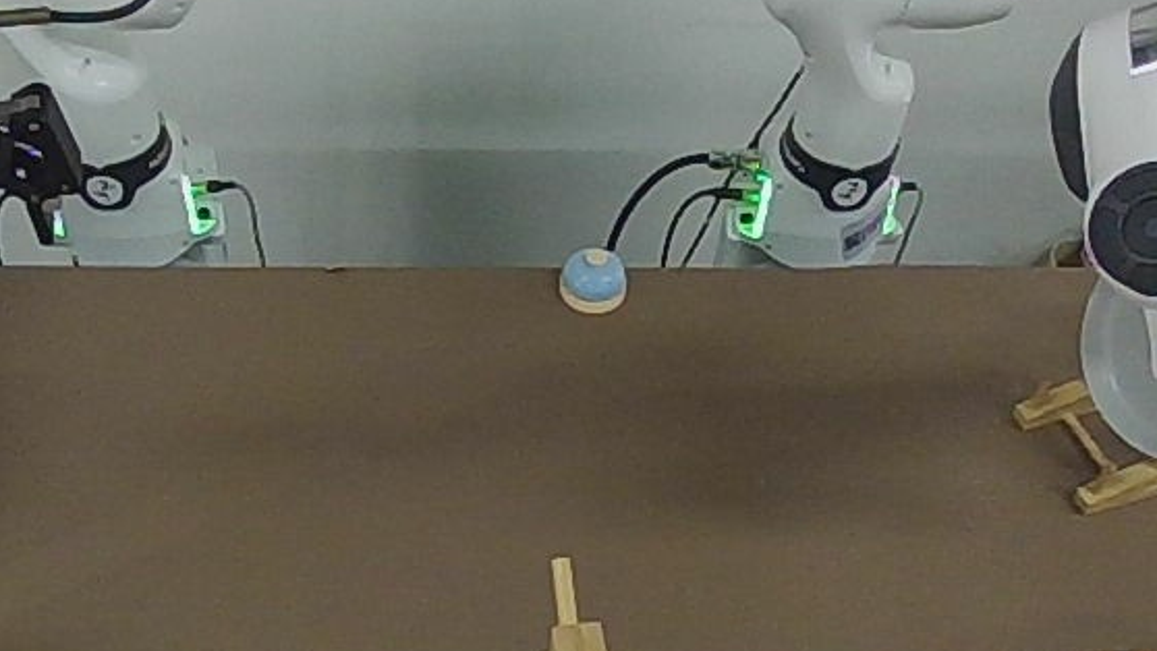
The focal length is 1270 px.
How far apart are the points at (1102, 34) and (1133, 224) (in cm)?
12.2
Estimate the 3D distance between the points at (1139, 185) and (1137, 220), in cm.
1.8
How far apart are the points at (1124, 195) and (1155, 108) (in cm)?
5.3
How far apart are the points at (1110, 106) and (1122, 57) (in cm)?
2.9
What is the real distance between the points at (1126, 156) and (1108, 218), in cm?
3.4
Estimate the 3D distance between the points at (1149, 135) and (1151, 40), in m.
0.059
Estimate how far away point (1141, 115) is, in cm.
69.0
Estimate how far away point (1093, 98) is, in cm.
71.4
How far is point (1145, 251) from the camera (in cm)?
68.3
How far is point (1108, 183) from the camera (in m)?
0.689
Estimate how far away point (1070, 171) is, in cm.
74.4
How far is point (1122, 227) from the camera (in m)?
0.686
